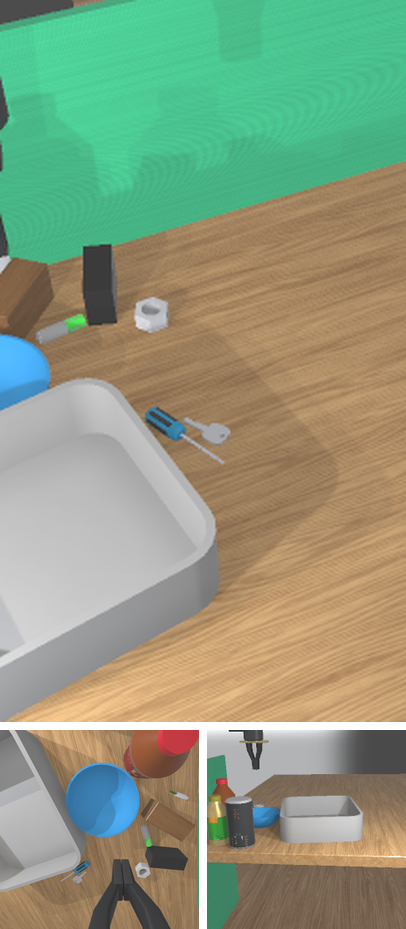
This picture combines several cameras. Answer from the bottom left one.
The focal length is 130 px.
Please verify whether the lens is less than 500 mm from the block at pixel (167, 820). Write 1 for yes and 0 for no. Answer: 1
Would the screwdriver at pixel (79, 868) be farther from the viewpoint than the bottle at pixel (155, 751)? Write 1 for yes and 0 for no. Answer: 1
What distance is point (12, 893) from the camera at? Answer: Estimated at 395 mm.
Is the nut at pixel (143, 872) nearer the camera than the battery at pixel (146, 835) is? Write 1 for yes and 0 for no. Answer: 0
